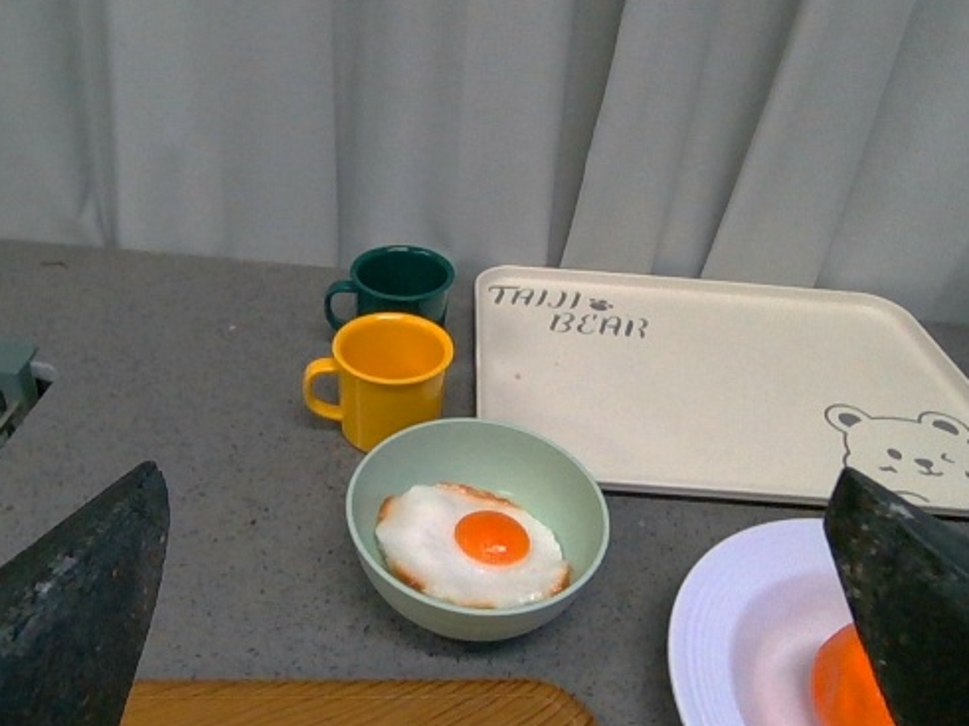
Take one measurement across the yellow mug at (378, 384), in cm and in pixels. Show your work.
Physical size: about 9.2 cm
Edge pixels: (342, 428), (431, 323)
Apparent size = sqrt((431 - 342)^2 + (428 - 323)^2) = 138 px
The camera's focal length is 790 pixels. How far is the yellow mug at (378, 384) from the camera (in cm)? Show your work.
Distance = focal length * physical size / apparent size = 790 * 9.2 / 138 = 52.7 cm
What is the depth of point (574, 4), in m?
0.598
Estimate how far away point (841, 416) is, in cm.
58.1
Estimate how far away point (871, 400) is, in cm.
60.0
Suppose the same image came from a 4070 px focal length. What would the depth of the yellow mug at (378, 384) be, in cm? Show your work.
Distance = focal length * physical size / apparent size = 4070 * 9.2 / 138 = 271.3 cm
